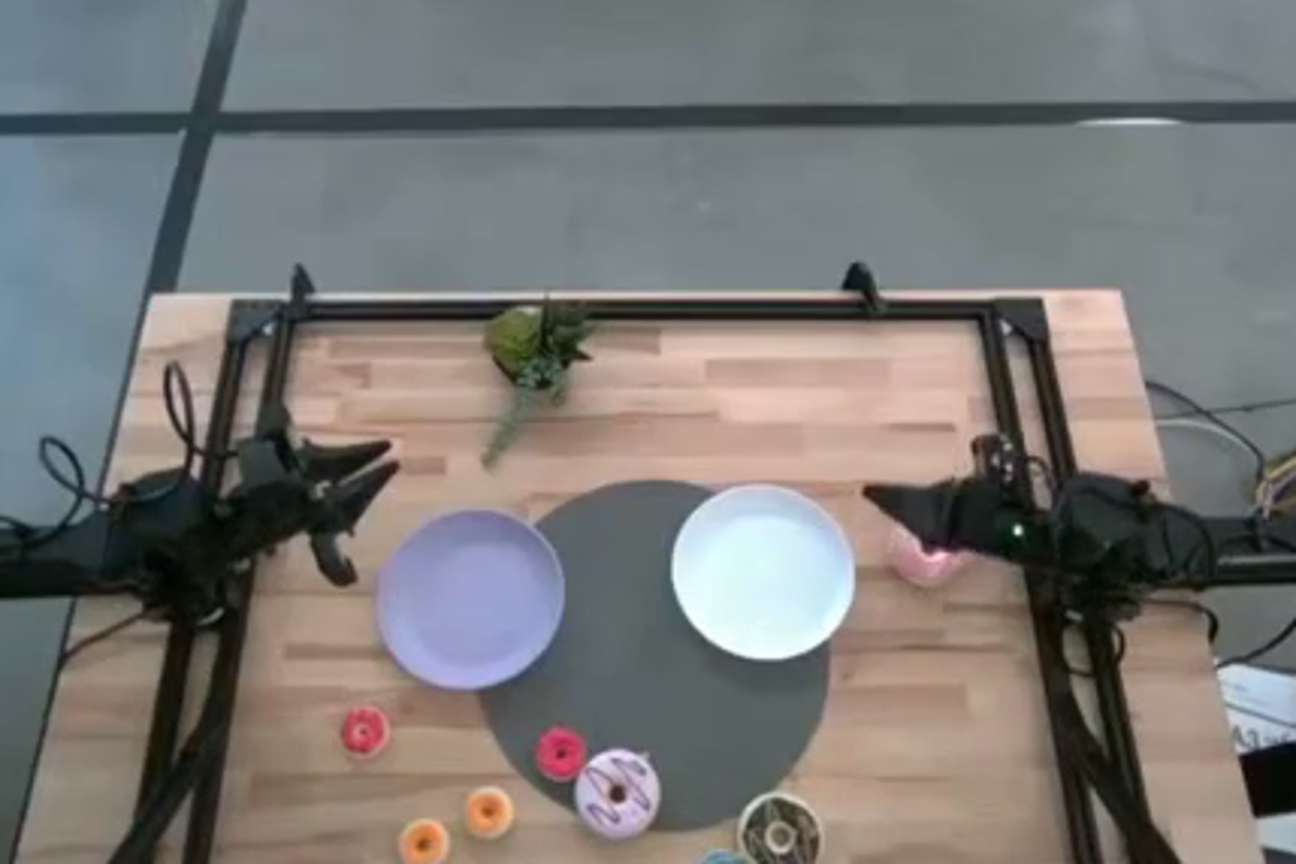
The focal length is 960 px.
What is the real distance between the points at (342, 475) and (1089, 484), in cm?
66.4
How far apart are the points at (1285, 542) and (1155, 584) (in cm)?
12.1
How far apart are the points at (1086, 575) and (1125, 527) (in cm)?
9.7
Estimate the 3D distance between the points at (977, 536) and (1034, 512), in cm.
9.7
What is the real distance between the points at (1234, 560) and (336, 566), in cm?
79.1
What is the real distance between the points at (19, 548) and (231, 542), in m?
0.191
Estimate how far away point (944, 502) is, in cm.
84.9
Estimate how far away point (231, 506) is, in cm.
86.4
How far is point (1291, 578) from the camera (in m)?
0.899
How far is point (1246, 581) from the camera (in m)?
0.907
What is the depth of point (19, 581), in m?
0.910
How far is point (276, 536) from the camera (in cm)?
87.2
